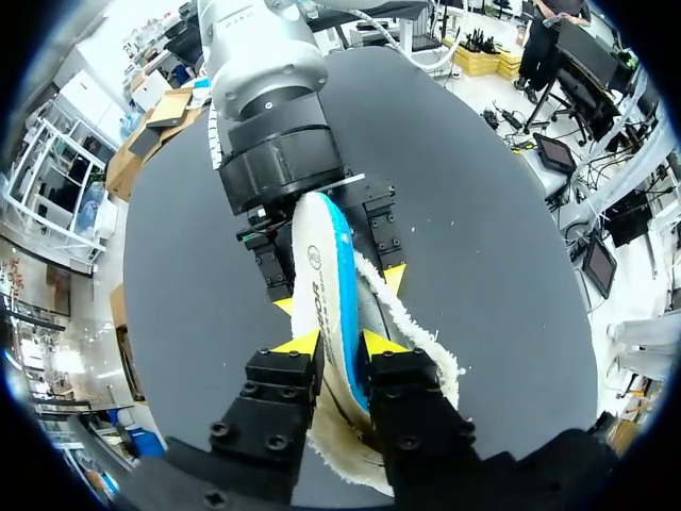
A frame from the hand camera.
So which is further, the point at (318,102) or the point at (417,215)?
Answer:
point at (417,215)
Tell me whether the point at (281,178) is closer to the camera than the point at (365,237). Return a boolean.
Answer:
true
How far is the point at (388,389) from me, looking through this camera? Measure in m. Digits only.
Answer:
0.069
